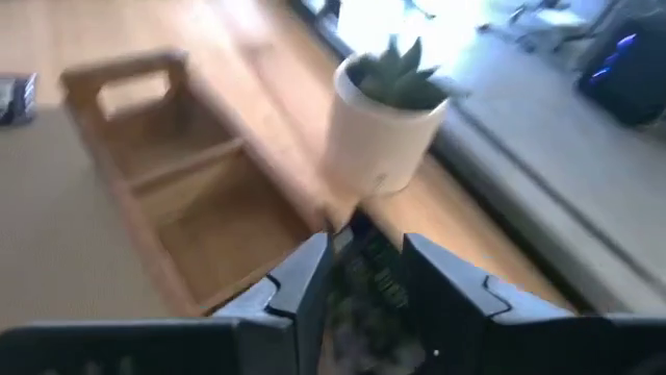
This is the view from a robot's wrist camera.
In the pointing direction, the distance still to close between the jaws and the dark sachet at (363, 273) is 7.2 centimetres.
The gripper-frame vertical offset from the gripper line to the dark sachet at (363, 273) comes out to 6.0 centimetres down.
